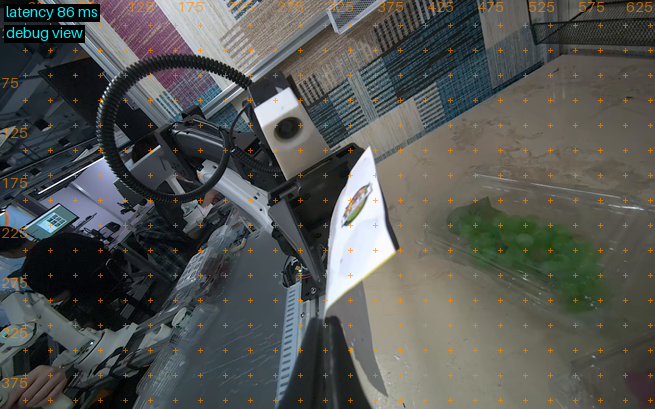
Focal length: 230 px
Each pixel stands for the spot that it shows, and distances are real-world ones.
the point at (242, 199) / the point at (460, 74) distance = 68.2 cm
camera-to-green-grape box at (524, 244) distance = 29.4 cm
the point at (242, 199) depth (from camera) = 47.7 cm
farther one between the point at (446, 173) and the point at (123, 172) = The point at (446, 173)
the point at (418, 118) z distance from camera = 72.3 cm
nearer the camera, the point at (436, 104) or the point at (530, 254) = The point at (530, 254)
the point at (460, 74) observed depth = 66.2 cm
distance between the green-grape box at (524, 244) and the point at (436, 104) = 53.3 cm
